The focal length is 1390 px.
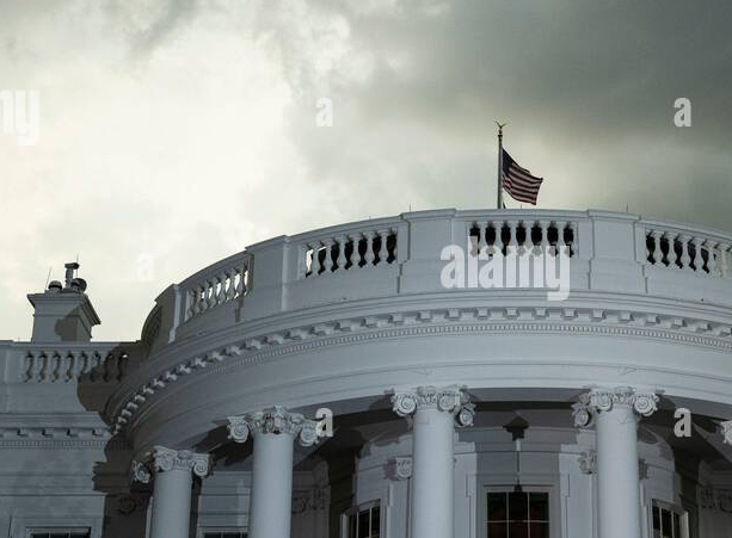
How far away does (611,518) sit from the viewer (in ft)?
61.7

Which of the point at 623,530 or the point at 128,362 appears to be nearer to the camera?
the point at 623,530

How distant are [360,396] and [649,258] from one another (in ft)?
16.3

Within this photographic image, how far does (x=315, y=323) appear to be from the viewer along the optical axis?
2033 cm

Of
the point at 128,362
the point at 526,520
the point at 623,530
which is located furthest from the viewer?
the point at 128,362

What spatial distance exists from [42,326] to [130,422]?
20.0 feet

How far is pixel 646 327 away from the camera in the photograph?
19804 millimetres

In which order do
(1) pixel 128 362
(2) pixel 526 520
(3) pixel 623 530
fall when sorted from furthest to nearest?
(1) pixel 128 362, (2) pixel 526 520, (3) pixel 623 530

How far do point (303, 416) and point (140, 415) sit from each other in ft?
12.7

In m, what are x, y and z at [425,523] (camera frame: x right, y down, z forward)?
(0.81, 3.47, 18.92)

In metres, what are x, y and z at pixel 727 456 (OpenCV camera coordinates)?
(6.35, 3.29, 23.94)

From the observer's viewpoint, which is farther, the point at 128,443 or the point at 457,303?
the point at 128,443

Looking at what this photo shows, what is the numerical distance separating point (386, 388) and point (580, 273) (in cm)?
326

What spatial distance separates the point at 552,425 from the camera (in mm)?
22940

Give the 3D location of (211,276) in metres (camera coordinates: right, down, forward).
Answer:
(-2.46, 0.12, 22.81)

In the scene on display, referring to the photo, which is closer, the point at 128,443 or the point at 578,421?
the point at 578,421

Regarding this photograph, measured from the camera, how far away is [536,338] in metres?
19.8

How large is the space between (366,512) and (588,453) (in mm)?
3963

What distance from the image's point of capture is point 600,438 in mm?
19484

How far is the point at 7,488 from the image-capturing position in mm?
26204

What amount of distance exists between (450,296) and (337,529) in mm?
6369

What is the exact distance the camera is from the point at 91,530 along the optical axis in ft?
84.4

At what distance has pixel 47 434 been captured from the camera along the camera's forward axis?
1032 inches
